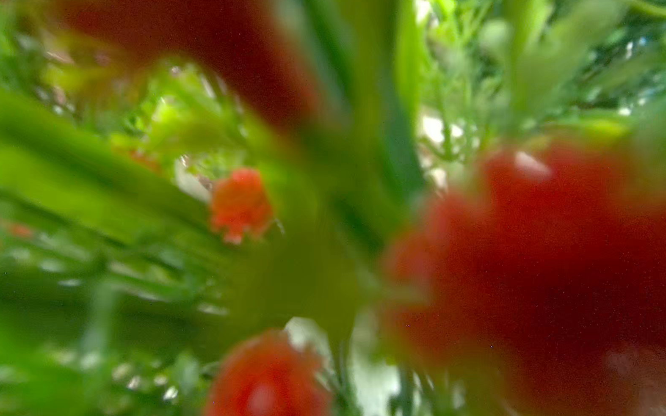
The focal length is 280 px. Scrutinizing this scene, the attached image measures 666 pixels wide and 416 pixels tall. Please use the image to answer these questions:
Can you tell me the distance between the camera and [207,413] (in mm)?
106

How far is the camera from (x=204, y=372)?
12.5 cm

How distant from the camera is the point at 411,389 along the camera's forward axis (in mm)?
135

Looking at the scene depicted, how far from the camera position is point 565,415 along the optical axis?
0.259ft
